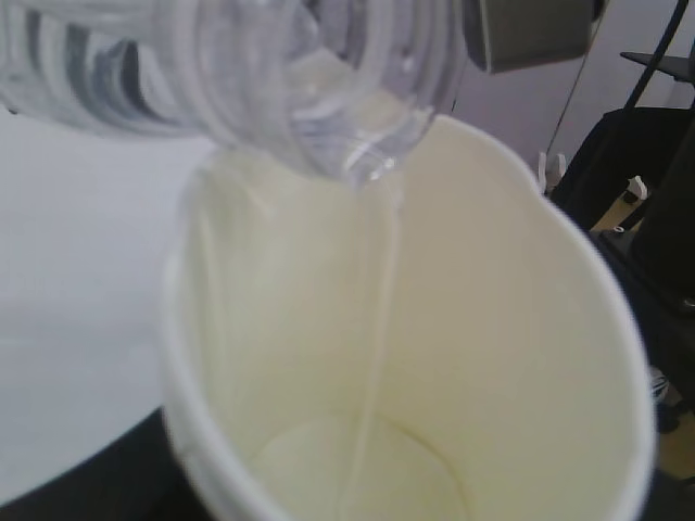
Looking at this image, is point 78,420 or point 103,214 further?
point 103,214

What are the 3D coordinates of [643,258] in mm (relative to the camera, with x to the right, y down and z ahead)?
(154, 8, 281)

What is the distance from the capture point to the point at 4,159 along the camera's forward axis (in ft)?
1.21

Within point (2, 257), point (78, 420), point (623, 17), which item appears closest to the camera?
point (78, 420)

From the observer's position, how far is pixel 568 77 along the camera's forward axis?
1747mm

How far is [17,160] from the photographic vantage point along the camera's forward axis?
371 mm

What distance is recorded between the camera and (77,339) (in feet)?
0.83

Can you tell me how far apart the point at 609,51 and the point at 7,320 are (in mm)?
1859

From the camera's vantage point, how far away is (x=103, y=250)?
12.20 inches

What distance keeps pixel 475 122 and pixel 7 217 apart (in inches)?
65.21

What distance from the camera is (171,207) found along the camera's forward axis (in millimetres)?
356

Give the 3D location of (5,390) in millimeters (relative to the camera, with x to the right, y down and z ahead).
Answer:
(-143, 62, 226)

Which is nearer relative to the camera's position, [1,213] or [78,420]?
[78,420]

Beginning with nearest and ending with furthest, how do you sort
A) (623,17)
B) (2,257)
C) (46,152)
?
(2,257) → (46,152) → (623,17)

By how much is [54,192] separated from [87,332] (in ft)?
0.44

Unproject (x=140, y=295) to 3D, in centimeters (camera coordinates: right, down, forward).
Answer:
(-11.0, 2.8, 28.5)

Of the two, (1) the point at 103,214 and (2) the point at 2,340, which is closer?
(2) the point at 2,340

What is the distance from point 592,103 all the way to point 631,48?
0.20 meters

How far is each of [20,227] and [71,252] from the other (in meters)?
0.04

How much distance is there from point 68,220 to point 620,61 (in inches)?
72.00

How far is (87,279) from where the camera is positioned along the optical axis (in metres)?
0.29

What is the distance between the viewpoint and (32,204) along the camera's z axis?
33.3 cm

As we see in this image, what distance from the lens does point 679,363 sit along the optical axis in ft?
0.82
